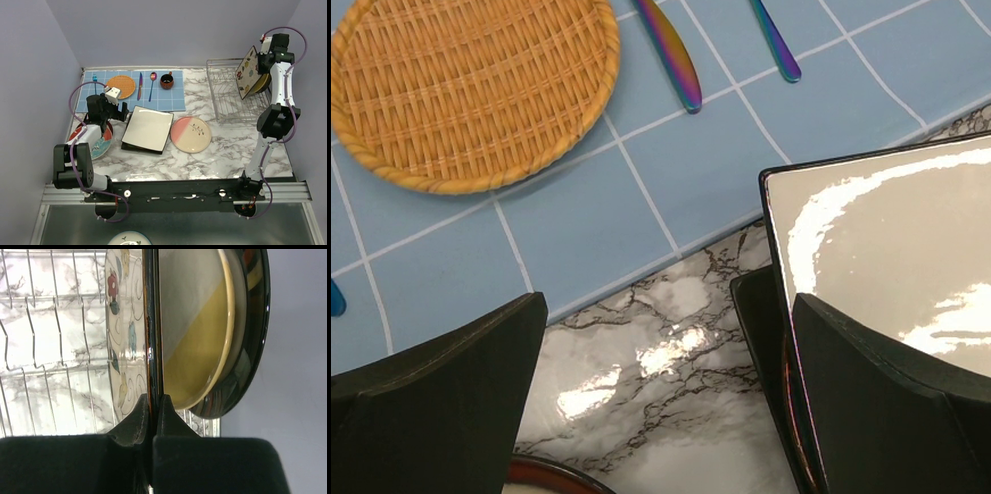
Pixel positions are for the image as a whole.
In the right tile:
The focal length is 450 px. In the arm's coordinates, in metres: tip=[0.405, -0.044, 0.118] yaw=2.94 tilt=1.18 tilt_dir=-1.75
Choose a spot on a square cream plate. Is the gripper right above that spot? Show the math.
Square cream plate: pixel (923, 244)
Where the gripper would land: (683, 338)
Gap right in the image ~ 0.111 m
Gap up in the image ~ 0.035 m
Image right, in the arm's axes = (cos(yaw), sin(yaw)) = (cos(2.94), sin(2.94)) = (-0.980, 0.200)
Image up, in the arm's axes = (-sin(yaw), cos(yaw)) = (-0.200, -0.980)
Move = gap right * image right + gap up * image up = 0.111 * (-0.980, 0.200) + 0.035 * (-0.200, -0.980) = (-0.116, -0.012) m
Target = tip + move = (0.405, -0.044) + (-0.116, -0.012) = (0.289, -0.056) m
Distance to move = sqrt((-0.116)**2 + (-0.012)**2) = 0.117 m
Lined up (within 0.02 m)? 0.117 >= 0.02, so no
